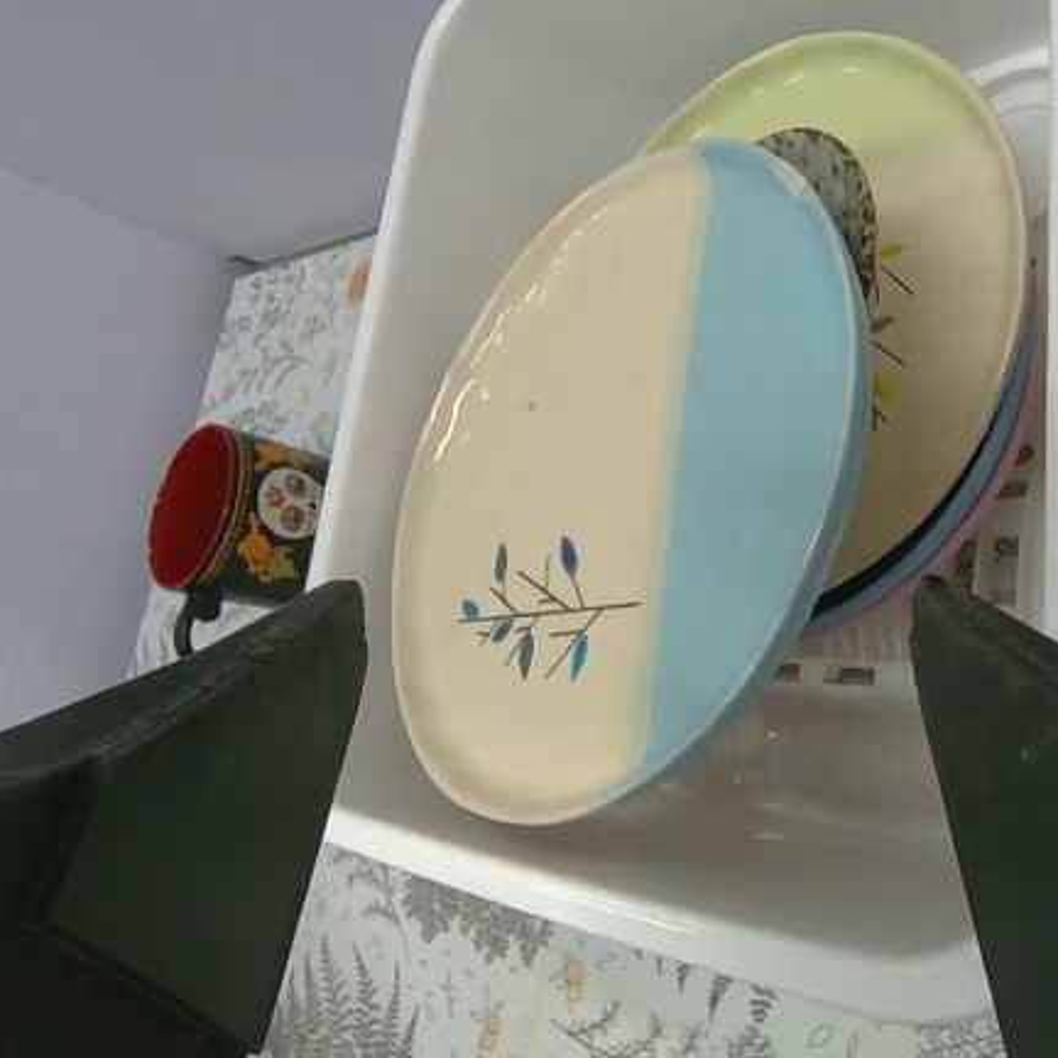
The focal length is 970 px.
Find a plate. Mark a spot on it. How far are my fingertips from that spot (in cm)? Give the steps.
Where the fingertips would meet: pixel (638, 605), depth ≈ 14.9 cm
Plate: pixel (633, 481), depth ≈ 27.0 cm
Ahead = object depth − fingertip depth = 27.0 − 14.9 = 12.1 cm
Right of the fingertips ≈ -0.3 cm
Down from the fingertips ≈ -1.9 cm
Distance = √(ahead² + right² + down²) = √(12.1² + (-0.3)² + (-1.9)²) = 12.3 cm
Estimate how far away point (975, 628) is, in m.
0.121
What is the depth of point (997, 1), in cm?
35.8
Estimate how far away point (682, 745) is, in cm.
22.1
